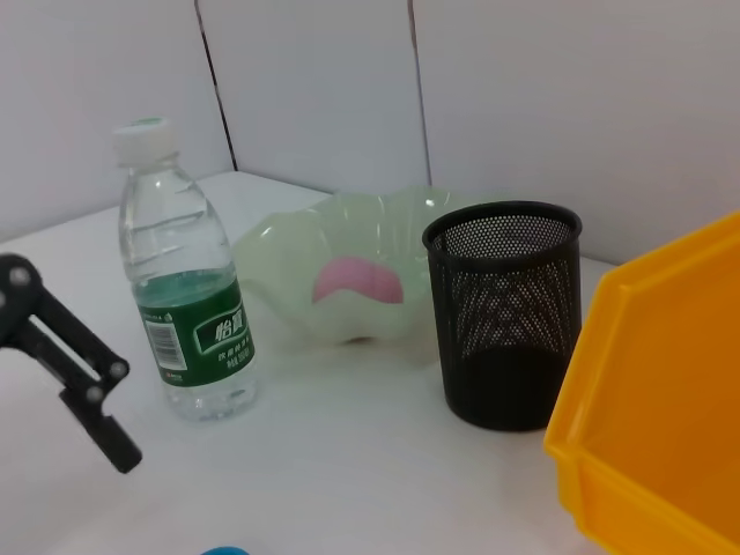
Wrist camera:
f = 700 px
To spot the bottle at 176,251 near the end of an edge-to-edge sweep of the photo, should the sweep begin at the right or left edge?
right
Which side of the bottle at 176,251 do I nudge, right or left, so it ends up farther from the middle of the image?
right
